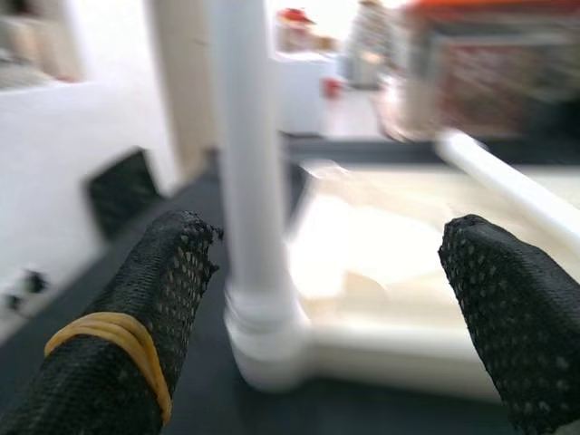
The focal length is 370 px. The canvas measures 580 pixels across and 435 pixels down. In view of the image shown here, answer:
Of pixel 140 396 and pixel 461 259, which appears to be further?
pixel 461 259

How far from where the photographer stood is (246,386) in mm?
272

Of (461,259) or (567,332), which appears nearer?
(567,332)

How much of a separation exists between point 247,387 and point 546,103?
91.9cm

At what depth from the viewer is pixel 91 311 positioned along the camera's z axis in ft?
0.20

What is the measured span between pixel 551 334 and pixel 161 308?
2.69 inches

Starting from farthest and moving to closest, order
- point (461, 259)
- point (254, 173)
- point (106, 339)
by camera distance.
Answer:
point (254, 173), point (461, 259), point (106, 339)

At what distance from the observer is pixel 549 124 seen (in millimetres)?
844

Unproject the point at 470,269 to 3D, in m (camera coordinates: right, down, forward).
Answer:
(0.041, 0.013, 0.084)

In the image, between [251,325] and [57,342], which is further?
[251,325]

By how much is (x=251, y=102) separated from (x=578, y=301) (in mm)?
168

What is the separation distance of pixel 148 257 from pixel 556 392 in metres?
0.08

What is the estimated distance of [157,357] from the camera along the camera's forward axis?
0.208ft

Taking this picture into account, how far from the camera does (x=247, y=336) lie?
0.26m

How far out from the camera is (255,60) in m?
0.19

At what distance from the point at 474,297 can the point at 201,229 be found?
0.06m

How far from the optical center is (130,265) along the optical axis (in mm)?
70

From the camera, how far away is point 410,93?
2.797ft

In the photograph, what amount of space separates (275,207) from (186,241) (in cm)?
14.6

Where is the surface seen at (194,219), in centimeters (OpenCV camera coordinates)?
(-2.2, 0.2, 8.6)

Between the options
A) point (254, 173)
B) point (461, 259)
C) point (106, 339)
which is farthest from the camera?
point (254, 173)

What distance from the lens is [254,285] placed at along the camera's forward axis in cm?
24.2

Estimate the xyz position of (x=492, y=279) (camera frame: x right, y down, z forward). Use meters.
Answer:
(0.043, 0.014, 0.077)
